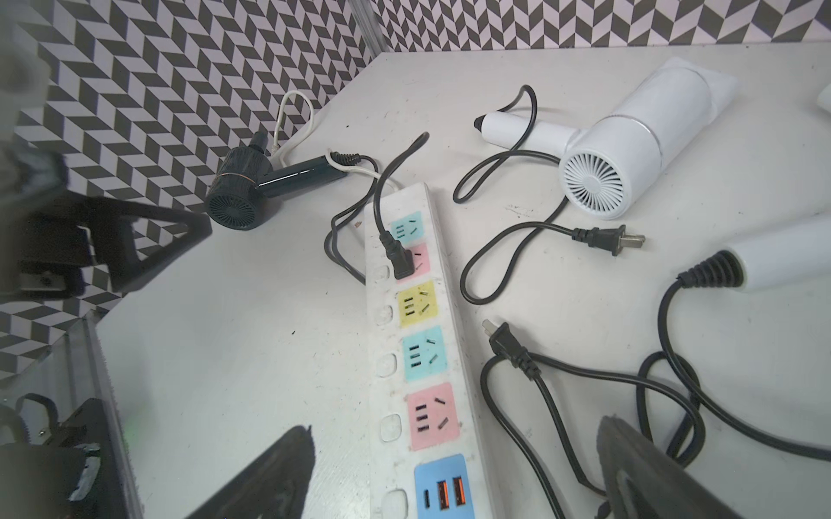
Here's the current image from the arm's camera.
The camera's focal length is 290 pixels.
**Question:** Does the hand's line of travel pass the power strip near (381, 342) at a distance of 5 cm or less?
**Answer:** No.

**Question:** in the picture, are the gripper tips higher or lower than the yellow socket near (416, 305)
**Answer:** In the picture, the gripper tips appear lower than the yellow socket near (416, 305).

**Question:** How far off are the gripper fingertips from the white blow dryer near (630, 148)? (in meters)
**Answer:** About 0.228 m from the white blow dryer near (630, 148).

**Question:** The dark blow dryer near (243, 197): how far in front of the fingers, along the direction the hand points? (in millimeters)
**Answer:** I'd say 340 mm.

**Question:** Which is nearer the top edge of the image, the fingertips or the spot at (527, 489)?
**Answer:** The fingertips are nearer the top of the image than the spot at (527, 489).

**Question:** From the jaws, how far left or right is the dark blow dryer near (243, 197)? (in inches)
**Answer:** 10.9 in left to line up with the dark blow dryer near (243, 197).

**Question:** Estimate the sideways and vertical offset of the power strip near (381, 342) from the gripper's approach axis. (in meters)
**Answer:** To line the gripper up with the power strip near (381, 342) in its own frame, it should move 0.050 m left and 0.066 m down.

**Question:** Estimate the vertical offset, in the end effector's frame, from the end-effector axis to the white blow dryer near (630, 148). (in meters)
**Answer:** The up/down move of the end effector in its own frame that lines it up with the white blow dryer near (630, 148) is 0.068 m up.

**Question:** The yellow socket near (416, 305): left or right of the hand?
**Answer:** Should be left.

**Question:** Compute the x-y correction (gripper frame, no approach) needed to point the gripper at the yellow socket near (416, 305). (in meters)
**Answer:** The in-plane displacement from the gripper axis to the yellow socket near (416, 305) amounts to 0.022 m left and 0.045 m down.

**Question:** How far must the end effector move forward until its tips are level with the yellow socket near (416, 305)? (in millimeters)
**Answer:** 141 mm along the approach axis.

